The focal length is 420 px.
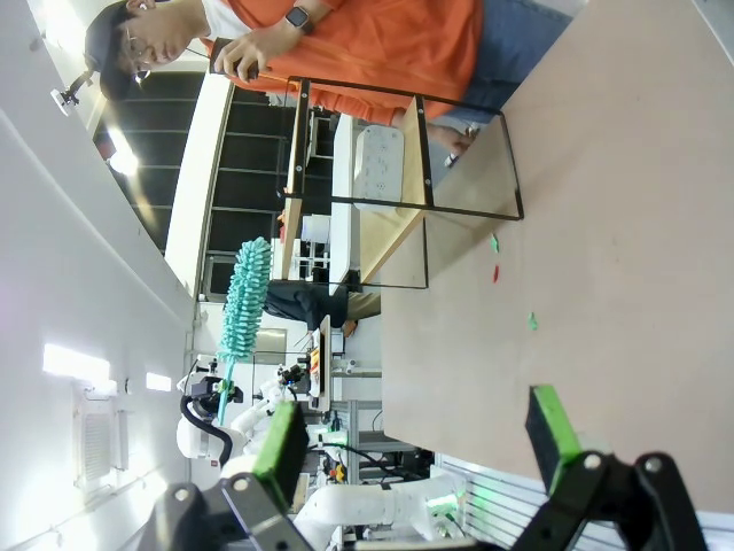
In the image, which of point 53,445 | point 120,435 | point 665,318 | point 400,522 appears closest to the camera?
point 665,318

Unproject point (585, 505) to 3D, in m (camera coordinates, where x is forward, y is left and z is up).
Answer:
(0.080, -0.054, -0.052)

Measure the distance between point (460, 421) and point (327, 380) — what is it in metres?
2.01

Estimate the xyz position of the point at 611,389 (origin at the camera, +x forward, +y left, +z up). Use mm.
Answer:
(383, -270, -108)

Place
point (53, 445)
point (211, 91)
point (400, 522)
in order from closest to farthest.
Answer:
point (400, 522)
point (53, 445)
point (211, 91)

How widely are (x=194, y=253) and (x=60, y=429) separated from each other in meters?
3.13

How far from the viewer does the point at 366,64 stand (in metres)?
0.68

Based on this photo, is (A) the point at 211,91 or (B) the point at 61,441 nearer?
(B) the point at 61,441

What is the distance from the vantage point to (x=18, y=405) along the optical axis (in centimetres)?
173.9

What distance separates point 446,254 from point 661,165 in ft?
1.77

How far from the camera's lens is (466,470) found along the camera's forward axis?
95.0 cm

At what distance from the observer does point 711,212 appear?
0.863ft

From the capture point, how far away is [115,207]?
302.3 cm

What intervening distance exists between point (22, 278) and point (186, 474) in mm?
4361

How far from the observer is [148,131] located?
4.91 m

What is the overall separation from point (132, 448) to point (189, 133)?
3.94m

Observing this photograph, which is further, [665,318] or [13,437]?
[13,437]

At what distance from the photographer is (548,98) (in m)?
0.50

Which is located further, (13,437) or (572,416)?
(13,437)

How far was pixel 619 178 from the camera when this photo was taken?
0.38 m

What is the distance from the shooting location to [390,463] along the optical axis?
7.953ft

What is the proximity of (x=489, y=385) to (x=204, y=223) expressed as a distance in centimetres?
517.4

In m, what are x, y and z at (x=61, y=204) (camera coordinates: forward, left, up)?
(2.155, 1.902, 0.531)
